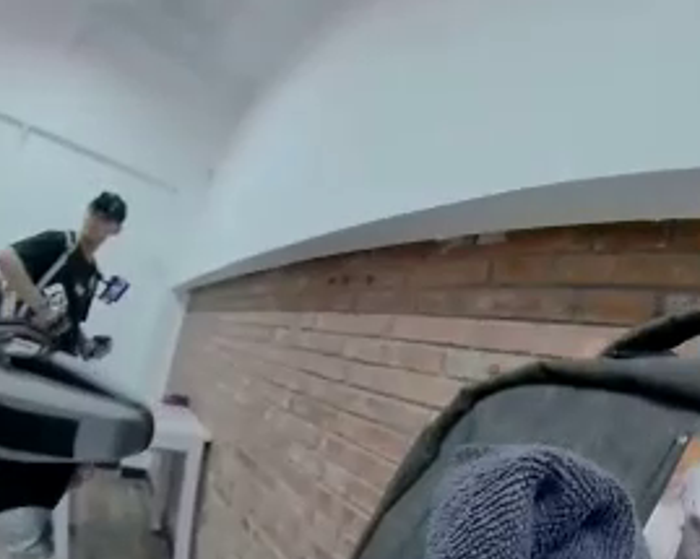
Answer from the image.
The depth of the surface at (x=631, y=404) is 5.1 inches.
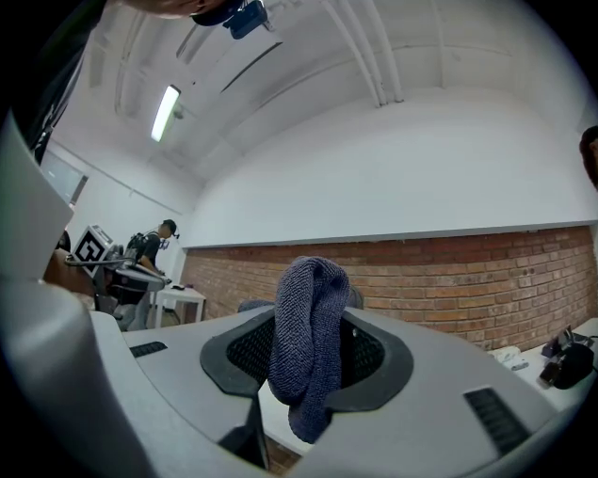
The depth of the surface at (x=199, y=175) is 112.5 inches.
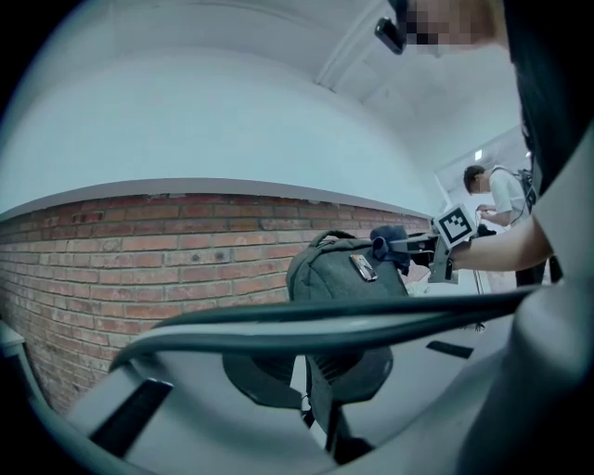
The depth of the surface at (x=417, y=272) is 41.7 inches.
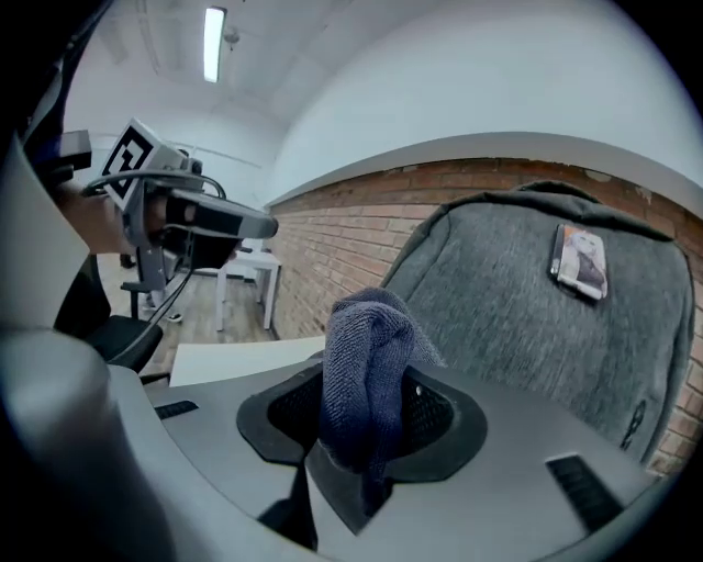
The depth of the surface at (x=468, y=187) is 15.6 inches.
